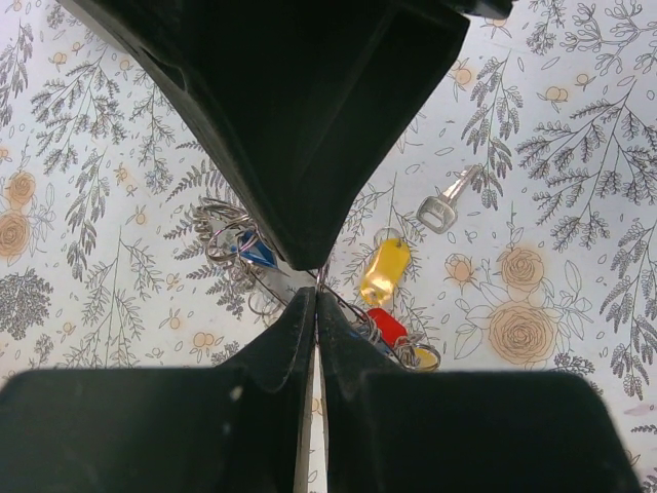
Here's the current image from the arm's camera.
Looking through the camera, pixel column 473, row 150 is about 27.5 cm away.
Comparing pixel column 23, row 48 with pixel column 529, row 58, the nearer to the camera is pixel column 529, row 58.
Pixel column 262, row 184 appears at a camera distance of 9.8 cm.
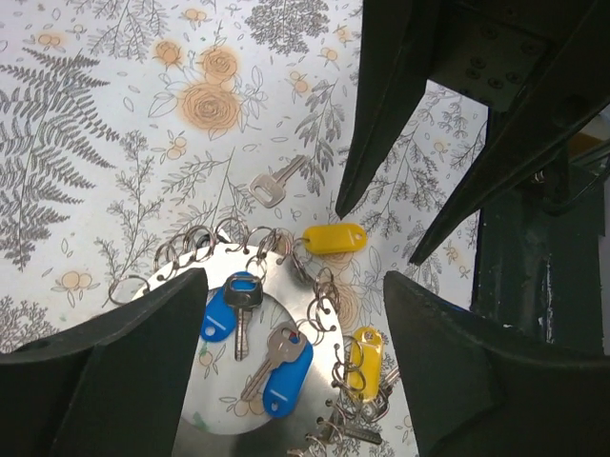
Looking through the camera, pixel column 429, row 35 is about 13.3 cm away.
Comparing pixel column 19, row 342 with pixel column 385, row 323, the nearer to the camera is pixel column 19, row 342.
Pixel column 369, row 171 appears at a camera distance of 16.3 cm.
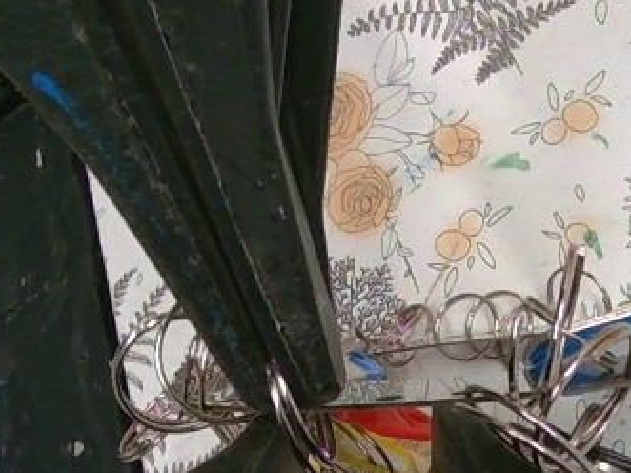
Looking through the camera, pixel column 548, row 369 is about 21.8 cm away.
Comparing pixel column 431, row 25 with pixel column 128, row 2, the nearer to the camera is pixel column 128, row 2.
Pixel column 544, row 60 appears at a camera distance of 26.7 cm.
